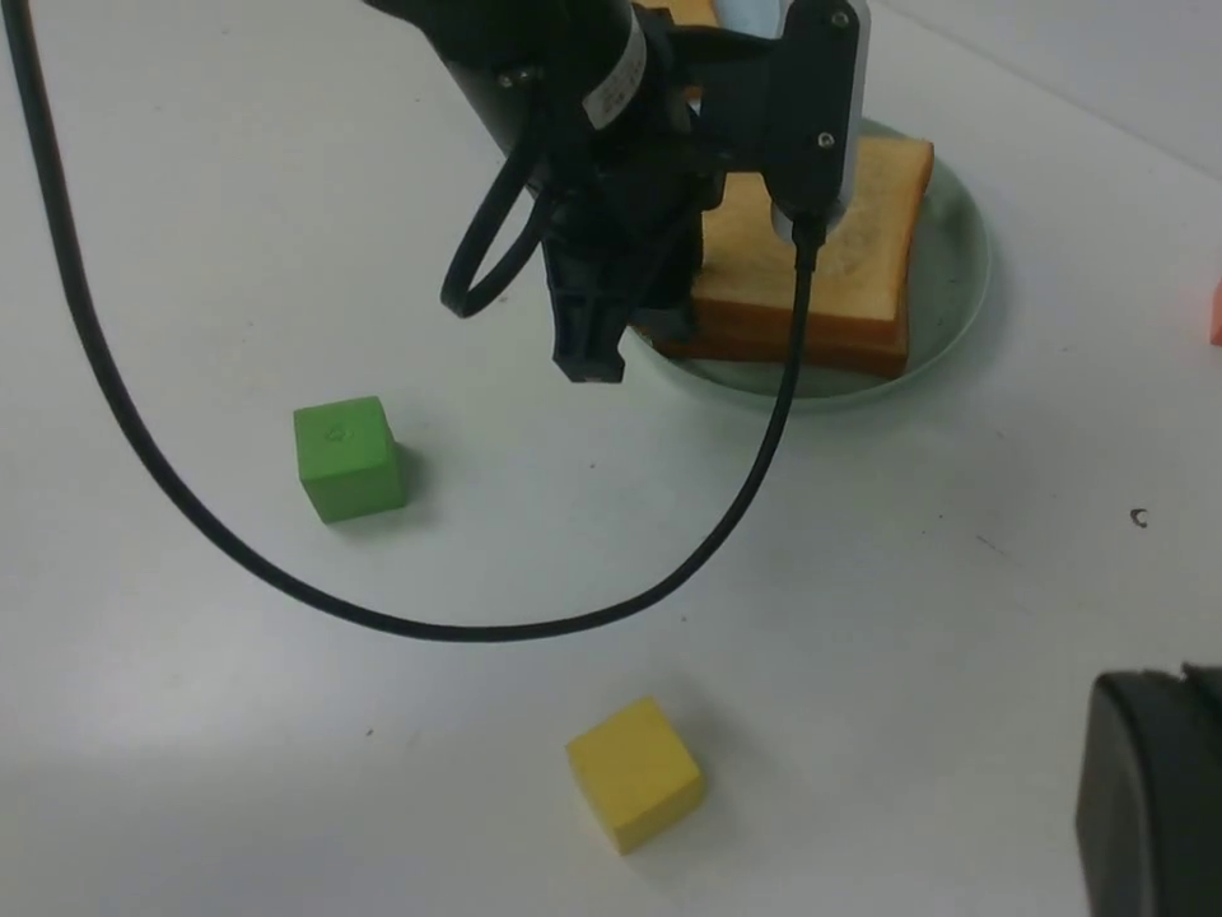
> In image coordinates where x increases rightward, what sign, negative or positive, does the horizontal displacement from the green cube at (341, 431) to the yellow cube at (635, 768) have?
positive
> Sharing only one half of the picture, right or left, which half would mostly show the green cube at (341, 431)?
left
> With a dark bar growing down from the image's top, would the green cube at (341, 431) stay uncovered longer than the yellow cube at (635, 768)?
no
